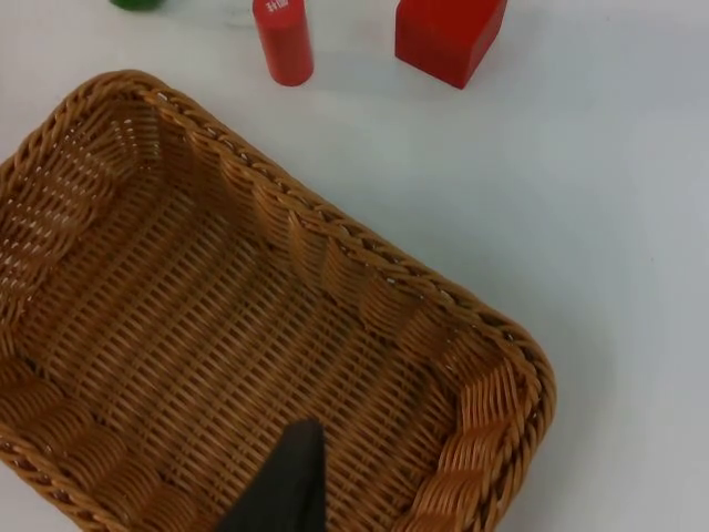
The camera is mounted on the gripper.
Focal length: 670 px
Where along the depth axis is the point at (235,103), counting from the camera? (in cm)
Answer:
The camera is 42.7 cm from the point at (235,103).
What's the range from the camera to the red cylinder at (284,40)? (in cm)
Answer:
Roughly 38.4 cm.
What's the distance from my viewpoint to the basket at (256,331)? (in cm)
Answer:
It's 37.4 cm away.
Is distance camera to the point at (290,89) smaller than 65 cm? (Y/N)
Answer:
Y
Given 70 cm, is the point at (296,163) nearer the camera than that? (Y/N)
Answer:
Y
